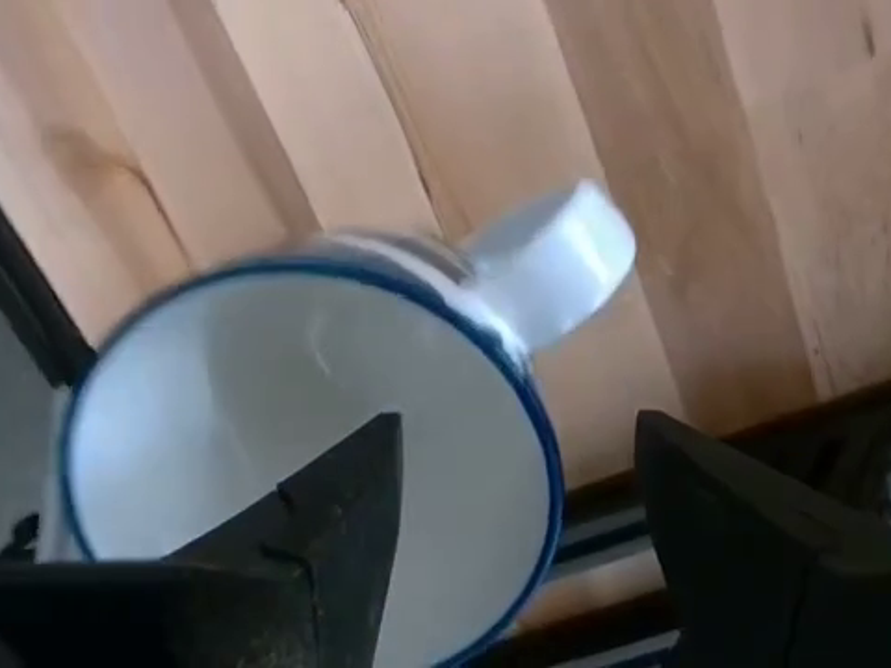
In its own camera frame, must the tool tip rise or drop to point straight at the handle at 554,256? Up.
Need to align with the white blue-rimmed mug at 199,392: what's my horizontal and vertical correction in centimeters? Left: 6 centimeters, up: 0 centimeters.
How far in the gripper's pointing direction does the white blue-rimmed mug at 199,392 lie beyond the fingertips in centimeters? Around 1 centimeter.
